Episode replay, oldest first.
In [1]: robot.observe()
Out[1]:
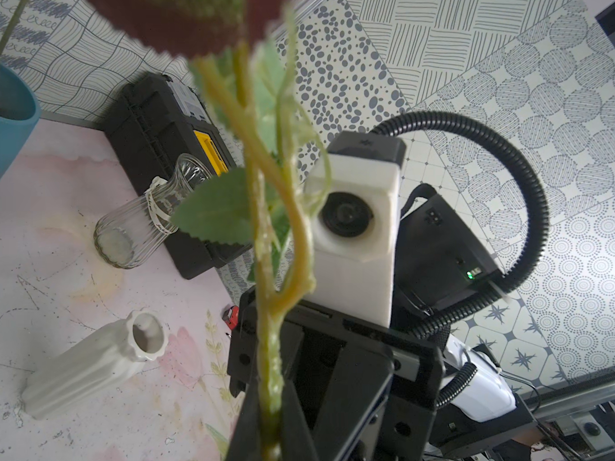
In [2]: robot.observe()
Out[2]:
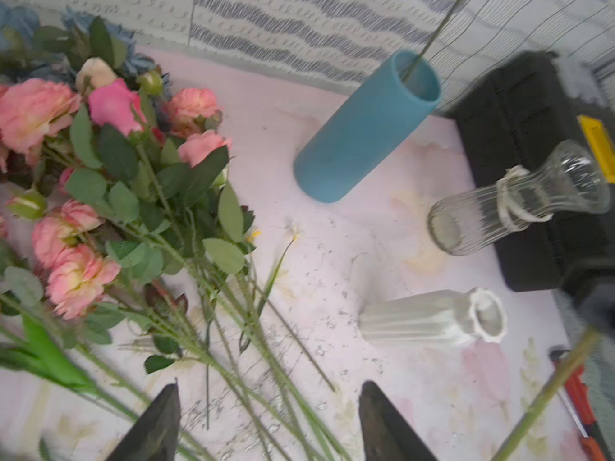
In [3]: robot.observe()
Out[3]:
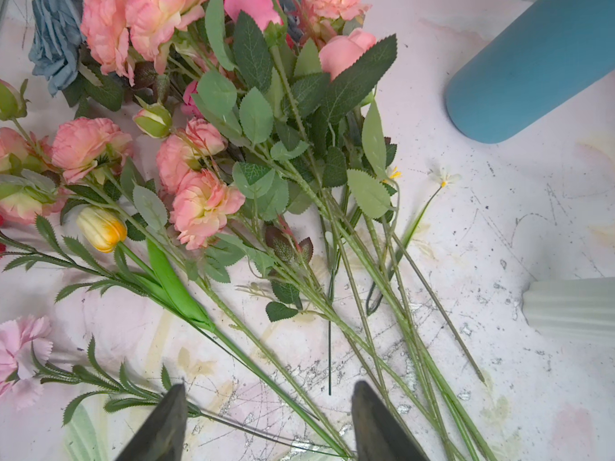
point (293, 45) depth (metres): 0.30
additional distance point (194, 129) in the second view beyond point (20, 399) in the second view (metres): 0.11
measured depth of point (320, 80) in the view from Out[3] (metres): 0.26
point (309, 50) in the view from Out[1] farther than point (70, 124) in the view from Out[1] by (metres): 0.20
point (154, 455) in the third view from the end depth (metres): 0.42
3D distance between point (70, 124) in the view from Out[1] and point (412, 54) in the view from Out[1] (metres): 0.74
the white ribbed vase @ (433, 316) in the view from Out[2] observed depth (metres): 0.35
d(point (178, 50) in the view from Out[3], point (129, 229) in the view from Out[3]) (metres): 0.16
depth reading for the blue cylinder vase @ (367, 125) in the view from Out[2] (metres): 0.36
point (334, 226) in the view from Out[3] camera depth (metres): 0.28
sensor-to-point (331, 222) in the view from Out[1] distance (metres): 0.12
